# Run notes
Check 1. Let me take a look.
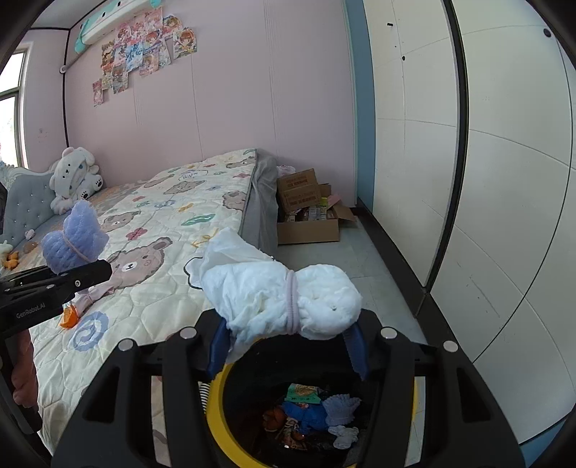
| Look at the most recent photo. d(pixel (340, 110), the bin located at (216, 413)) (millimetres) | 1750 |
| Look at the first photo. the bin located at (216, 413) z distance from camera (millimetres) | 190 |
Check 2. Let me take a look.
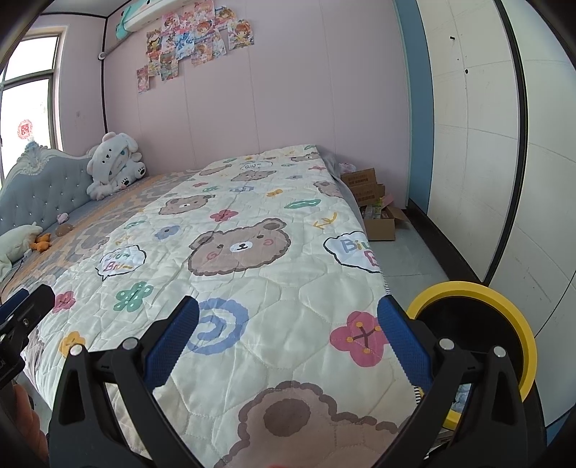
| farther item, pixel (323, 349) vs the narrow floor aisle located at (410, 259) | narrow floor aisle located at (410, 259) |
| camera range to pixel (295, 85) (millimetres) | 1385 |
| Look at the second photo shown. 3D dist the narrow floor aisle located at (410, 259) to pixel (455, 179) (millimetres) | 574 |
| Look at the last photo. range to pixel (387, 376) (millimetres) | 184 |
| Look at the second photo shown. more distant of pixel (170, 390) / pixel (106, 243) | pixel (106, 243) |
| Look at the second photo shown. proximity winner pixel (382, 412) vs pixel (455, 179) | pixel (382, 412) |
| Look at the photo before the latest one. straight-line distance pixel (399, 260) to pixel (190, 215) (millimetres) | 980 |
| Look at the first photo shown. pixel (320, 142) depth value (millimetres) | 1569 |
